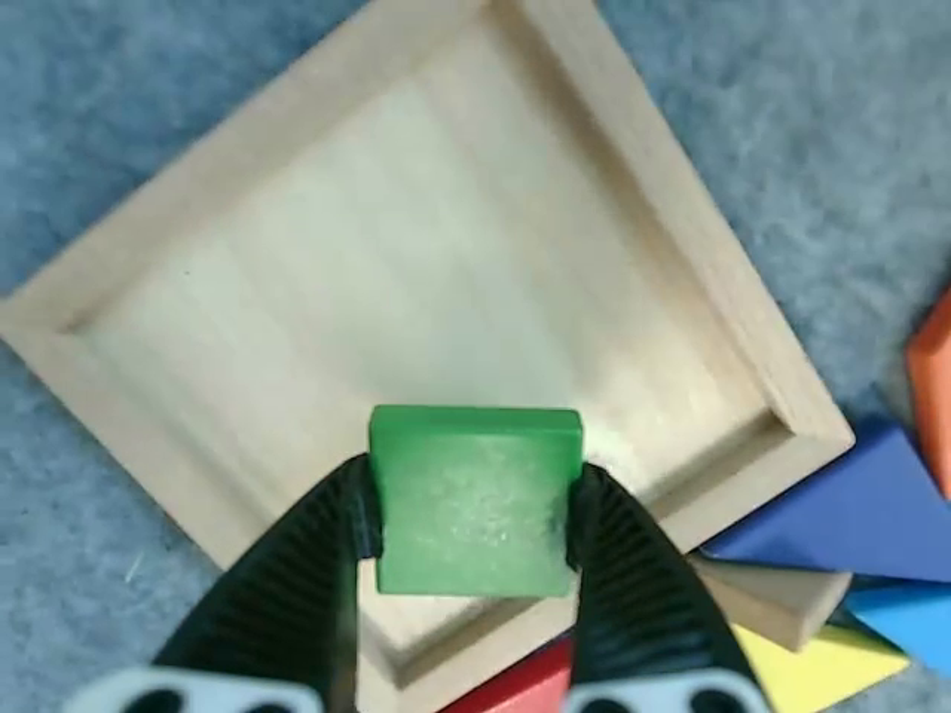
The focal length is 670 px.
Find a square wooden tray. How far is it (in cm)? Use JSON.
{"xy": [445, 253], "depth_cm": 13.0}
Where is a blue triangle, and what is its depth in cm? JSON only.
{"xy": [849, 505], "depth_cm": 13.9}
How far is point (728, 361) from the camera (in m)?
0.137
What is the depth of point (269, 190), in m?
0.124
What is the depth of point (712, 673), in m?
0.077
